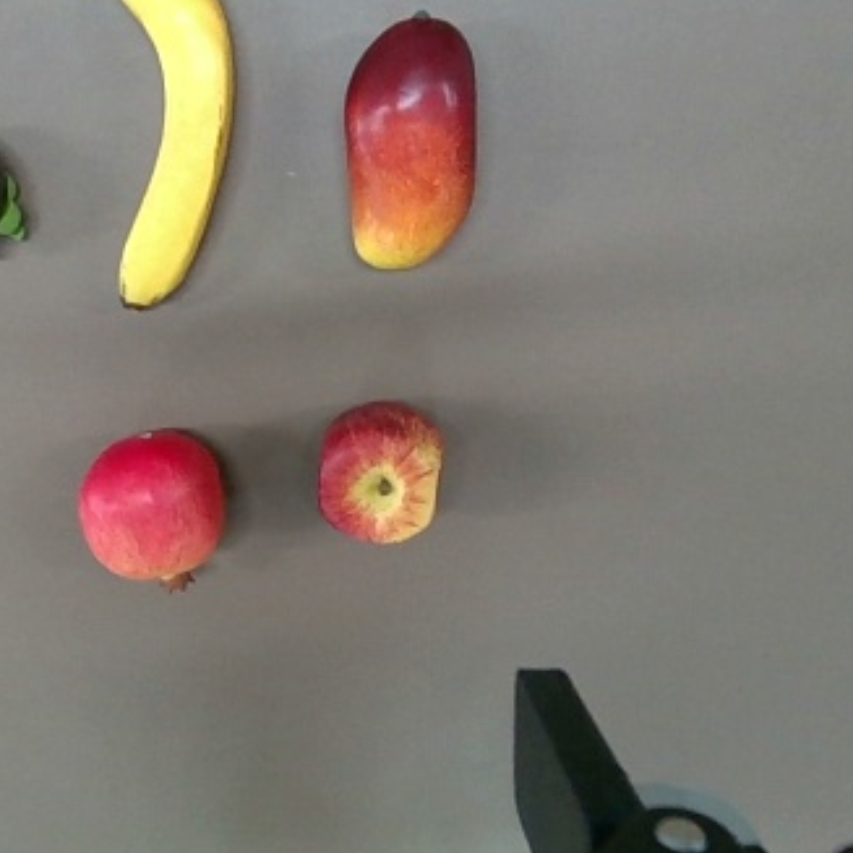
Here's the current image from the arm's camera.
How far is the red fruit at (x=155, y=499) beyond where the jaws currently end, along the gripper axis (cm)? Number only.
34.8

How far left/right must the TCP travel to sit in line with the elongated red-yellow fruit at (x=410, y=108) (cm)? Number only. Use signs: + is left.
-6.6

Are my fingertips within 50 cm of the apple at (x=379, y=457)? Return a boolean.
true

up or down in the picture so the gripper points at the elongated red-yellow fruit at (x=410, y=108)
up

Within 4 cm, is the end effector aimed at the red fruit at (x=155, y=499)? Return a boolean.
false

